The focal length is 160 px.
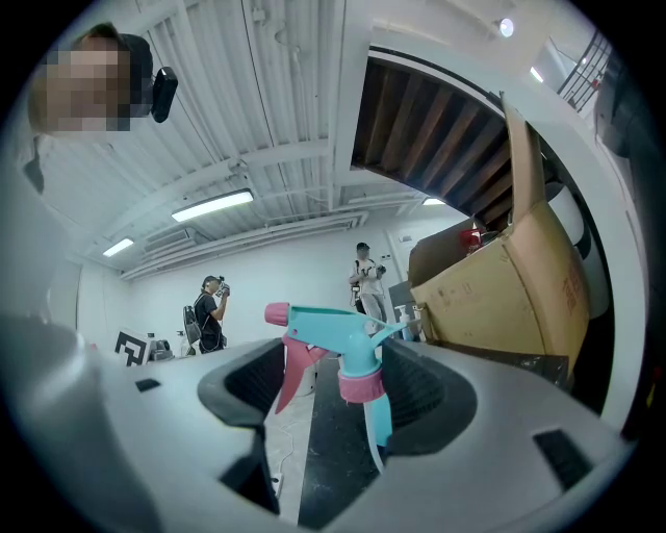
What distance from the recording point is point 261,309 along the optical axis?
2.575m

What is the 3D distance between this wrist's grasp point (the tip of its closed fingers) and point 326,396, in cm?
41.1

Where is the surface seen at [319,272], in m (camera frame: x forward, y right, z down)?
(2.794, -0.218, 0.140)

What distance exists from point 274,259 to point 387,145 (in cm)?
253.3

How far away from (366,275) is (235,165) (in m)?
2.075

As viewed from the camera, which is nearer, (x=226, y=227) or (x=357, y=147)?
(x=357, y=147)

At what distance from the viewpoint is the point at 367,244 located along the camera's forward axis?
2958mm

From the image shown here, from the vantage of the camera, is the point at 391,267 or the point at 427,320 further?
the point at 391,267

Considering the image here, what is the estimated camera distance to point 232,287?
8.714 feet

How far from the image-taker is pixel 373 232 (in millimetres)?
3027

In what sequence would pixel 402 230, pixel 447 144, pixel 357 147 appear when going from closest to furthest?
pixel 447 144, pixel 357 147, pixel 402 230

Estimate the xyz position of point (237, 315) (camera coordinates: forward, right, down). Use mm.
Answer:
(2517, -1708, 933)

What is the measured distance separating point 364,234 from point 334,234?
1.947 ft

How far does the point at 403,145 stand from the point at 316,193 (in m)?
1.457

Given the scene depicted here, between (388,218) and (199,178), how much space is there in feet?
10.703

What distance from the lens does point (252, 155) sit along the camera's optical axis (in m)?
1.451

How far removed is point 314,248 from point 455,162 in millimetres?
2490

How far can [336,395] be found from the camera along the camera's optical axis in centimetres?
36.1

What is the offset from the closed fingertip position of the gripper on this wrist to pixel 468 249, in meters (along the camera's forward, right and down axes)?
(0.553, 0.715, -0.131)

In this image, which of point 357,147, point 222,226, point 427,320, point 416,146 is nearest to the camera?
point 427,320

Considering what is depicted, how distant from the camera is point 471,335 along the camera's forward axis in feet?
1.164

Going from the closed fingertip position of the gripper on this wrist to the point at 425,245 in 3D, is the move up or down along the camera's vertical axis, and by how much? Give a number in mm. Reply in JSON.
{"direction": "up", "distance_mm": 133}

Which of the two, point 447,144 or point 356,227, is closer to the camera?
point 447,144

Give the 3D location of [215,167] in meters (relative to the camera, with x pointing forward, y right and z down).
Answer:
(1.403, -1.352, -1.135)

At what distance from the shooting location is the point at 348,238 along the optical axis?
117.21 inches

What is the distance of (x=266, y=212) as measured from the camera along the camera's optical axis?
8.445 ft

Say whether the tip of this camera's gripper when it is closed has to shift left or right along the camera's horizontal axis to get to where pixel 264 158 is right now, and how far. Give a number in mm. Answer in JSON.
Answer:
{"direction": "left", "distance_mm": 733}
